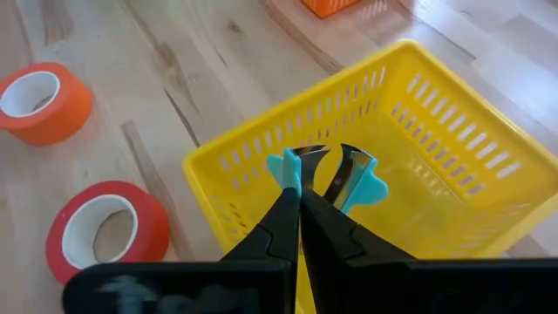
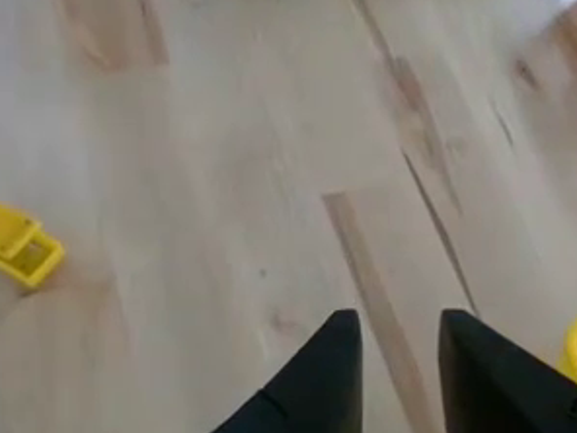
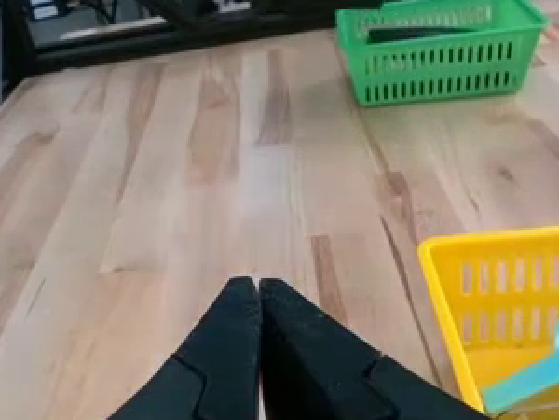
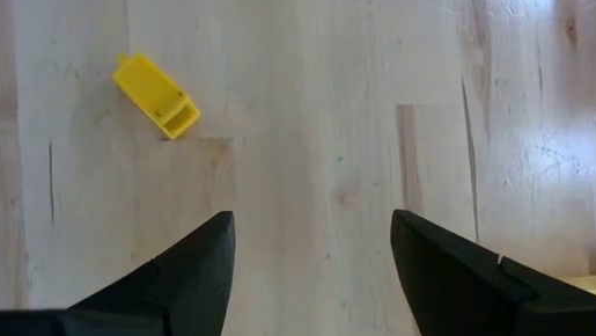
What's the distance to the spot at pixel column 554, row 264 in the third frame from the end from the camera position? 26.8 cm
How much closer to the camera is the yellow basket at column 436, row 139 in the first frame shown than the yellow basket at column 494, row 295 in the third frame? 8.7 cm
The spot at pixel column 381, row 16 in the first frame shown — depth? 26.1 cm
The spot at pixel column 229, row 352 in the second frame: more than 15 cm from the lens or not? yes
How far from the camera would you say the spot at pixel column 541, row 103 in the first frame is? 21.1 cm
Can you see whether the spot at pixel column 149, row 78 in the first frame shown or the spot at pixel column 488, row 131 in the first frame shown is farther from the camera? the spot at pixel column 149, row 78 in the first frame shown
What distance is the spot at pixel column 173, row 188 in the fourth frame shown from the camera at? 17.0 cm
